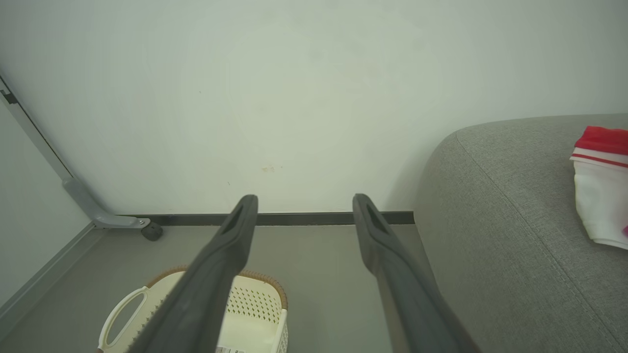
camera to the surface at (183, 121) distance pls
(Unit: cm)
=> 57.7
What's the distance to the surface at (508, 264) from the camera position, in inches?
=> 9.9
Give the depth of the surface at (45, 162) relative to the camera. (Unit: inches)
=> 25.2
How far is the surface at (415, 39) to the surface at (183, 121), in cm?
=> 52.9
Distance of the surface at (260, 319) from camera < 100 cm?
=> yes
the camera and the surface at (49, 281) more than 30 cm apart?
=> yes
